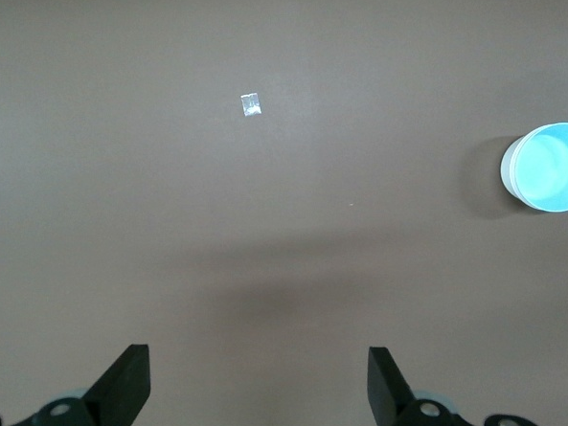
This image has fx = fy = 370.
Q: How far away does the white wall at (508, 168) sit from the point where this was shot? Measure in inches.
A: Depth: 20.7 inches.
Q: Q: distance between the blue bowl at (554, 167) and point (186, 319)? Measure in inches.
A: My estimate is 23.5 inches.
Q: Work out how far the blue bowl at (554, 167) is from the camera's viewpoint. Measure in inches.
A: It's roughly 21.2 inches from the lens.
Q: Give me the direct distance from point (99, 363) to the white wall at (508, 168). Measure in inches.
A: They're about 27.2 inches apart.
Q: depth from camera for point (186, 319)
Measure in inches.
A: Roughly 22.8 inches.
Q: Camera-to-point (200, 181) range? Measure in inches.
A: 21.7 inches, roughly.
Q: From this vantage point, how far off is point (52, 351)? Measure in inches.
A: 23.2 inches.
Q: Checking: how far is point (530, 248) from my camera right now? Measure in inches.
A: Point (530, 248) sits about 22.2 inches away.
